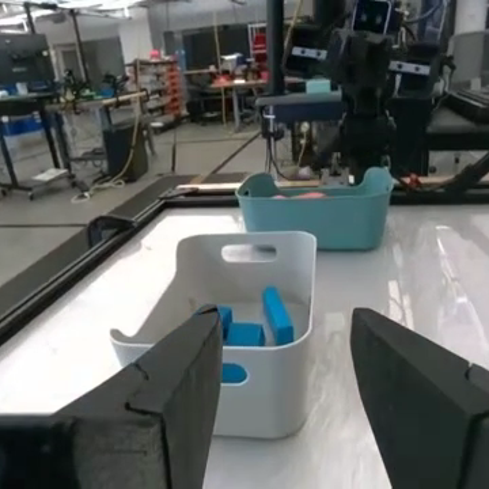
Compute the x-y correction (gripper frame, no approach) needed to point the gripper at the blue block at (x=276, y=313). right 0.014 m, down 0.133 m
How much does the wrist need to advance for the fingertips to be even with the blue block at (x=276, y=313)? 0.255 m
